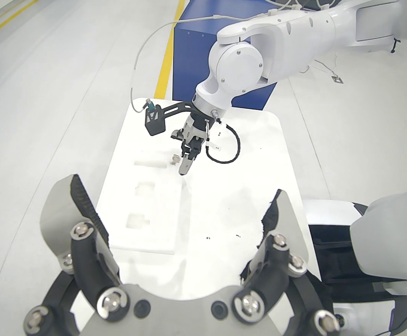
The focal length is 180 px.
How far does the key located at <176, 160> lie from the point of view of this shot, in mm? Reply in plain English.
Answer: In camera coordinates, the key located at <176, 160> has a depth of 545 millimetres.
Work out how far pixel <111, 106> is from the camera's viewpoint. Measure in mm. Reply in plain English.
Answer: The depth of pixel <111, 106> is 1525 millimetres.
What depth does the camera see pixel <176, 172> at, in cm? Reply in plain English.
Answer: Pixel <176, 172> lies at roughly 52.2 centimetres from the camera.
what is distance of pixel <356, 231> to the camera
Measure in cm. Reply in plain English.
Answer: The range from the camera to pixel <356, 231> is 51.1 centimetres.
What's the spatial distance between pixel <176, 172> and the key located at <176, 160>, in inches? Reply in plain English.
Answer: The distance from pixel <176, 172> to the key located at <176, 160> is 1.7 inches.
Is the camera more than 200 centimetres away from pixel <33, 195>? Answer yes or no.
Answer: No.
